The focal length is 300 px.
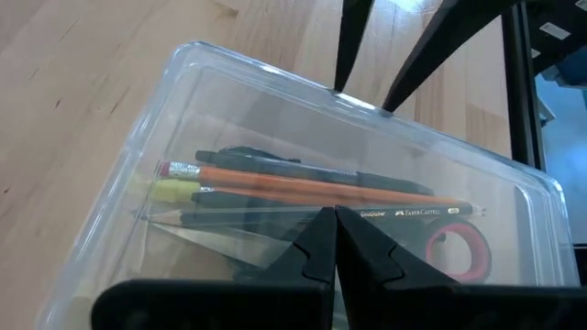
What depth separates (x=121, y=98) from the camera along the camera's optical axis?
0.478 feet

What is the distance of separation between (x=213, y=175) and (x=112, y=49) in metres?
0.09

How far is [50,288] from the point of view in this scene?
0.378ft

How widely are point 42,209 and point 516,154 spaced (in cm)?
28.5

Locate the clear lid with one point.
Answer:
[303,215]

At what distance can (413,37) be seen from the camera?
0.22 meters

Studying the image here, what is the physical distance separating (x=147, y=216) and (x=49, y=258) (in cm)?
3.9

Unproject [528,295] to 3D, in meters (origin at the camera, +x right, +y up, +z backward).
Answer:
(0.026, -0.014, -0.033)

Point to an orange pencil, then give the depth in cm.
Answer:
(321, 187), 15.4 cm

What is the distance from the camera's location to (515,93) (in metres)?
0.24

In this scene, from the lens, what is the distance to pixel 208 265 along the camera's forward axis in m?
0.13

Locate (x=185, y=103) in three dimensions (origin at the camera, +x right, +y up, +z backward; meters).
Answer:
(-0.057, 0.034, -0.153)

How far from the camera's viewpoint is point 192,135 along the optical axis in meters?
0.15

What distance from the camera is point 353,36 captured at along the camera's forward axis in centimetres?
13.4

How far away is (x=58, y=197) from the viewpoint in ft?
0.41

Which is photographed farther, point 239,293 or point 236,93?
point 236,93

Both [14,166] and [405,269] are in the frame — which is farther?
[14,166]

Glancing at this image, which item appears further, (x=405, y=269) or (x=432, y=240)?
(x=432, y=240)

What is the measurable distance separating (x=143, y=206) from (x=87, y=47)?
89 millimetres
